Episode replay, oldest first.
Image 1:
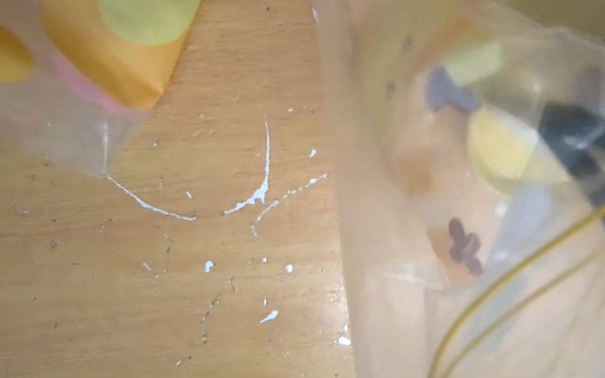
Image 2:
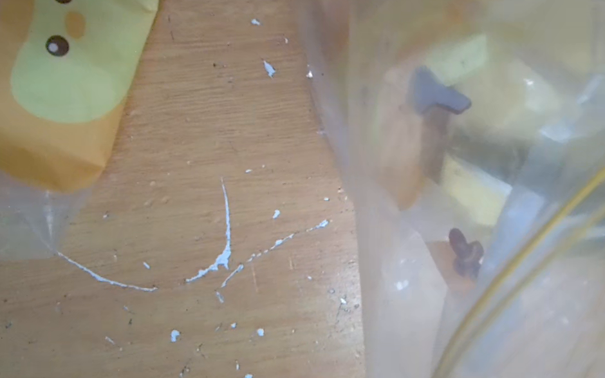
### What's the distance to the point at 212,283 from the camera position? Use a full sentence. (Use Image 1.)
The point at 212,283 lies at roughly 279 mm from the camera.

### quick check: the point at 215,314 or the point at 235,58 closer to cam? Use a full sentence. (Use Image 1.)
Looking at the point at 215,314 and the point at 235,58, the camera sits closer to the point at 235,58.

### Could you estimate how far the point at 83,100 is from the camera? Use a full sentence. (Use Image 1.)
The distance from the camera to the point at 83,100 is 220 mm.

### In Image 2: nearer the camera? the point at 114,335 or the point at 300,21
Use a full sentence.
Comparing the point at 114,335 and the point at 300,21, the smaller distance from the camera belongs to the point at 300,21.

